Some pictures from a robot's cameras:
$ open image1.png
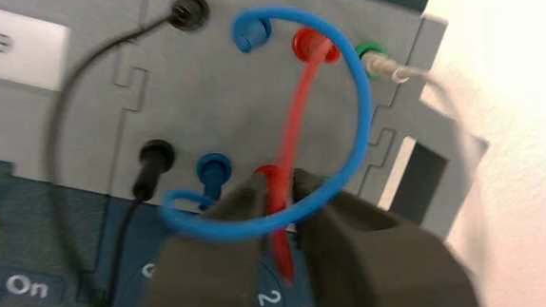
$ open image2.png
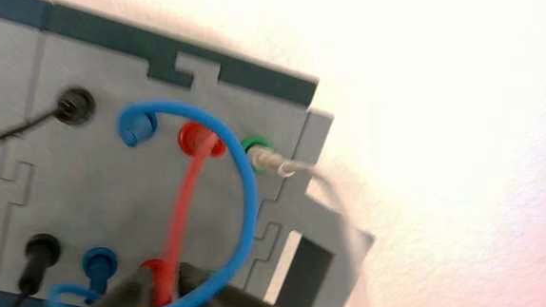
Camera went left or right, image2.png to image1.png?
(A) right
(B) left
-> (B) left
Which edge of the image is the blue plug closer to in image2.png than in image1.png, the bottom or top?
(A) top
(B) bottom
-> (B) bottom
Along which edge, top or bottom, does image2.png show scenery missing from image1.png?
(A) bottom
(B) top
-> (B) top
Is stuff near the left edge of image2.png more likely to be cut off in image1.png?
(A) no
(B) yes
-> (A) no
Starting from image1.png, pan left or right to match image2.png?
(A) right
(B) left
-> (A) right
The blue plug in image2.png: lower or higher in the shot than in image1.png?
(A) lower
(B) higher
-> (A) lower
